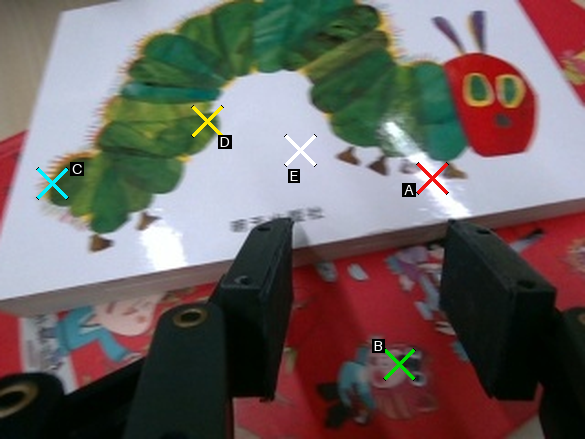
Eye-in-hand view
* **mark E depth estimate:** 10 cm
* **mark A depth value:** 9 cm
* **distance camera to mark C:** 11 cm
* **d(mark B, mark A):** 5 cm
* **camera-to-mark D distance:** 12 cm
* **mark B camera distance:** 10 cm
